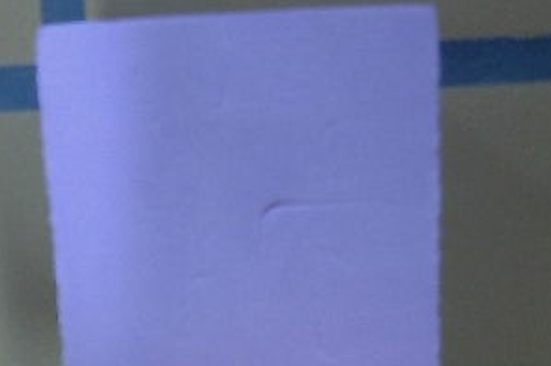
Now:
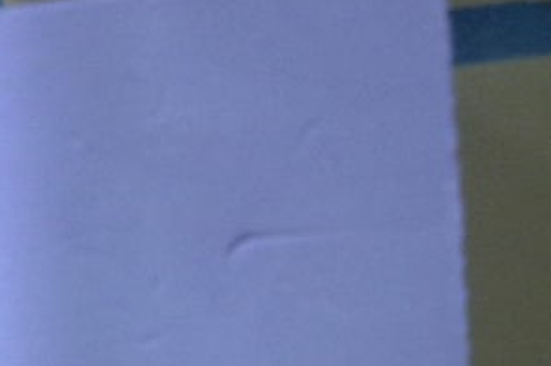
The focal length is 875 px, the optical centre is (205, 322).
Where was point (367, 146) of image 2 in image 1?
[371, 142]
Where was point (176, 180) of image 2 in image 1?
[228, 158]
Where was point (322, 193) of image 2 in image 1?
[335, 175]
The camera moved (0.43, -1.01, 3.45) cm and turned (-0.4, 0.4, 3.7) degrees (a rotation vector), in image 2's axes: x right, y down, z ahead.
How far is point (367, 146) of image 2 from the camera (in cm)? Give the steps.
In image 1: (371, 142)
Lens distortion: small
With the camera's turn undone = (371, 142) rotated by (0.4, -0.4, -3.7) degrees = (353, 126)
Disparity in y = 126 - 146 = -20 px
Pixels from centre = 126 - 322 = -196 px
Depth = (focal length * move down - pixels from centre * move ahead) / disparity = (875 * (-1.01) - (-196) * 3.45) / (-20) = (-883.75 - (-676.2)) / (-20) = -207.55 / (-20) = 10.4 cm
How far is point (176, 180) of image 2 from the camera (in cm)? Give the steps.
In image 1: (228, 158)
Lens distortion: small
With the camera's turn undone = (228, 158) rotated by (0.4, -0.4, -3.7) degrees = (211, 151)
Disparity in x = 211 - 176 = 35 px
Pixels from centre = 211 - 205 = 6 px
Depth = (focal length * move right - pixels from centre * move ahead) / disparity = (875 * 0.43 - 6 * 3.45) / 35 = (376.25 - 20.7) / 35 = 355.55 / 35 = 10.2 cm
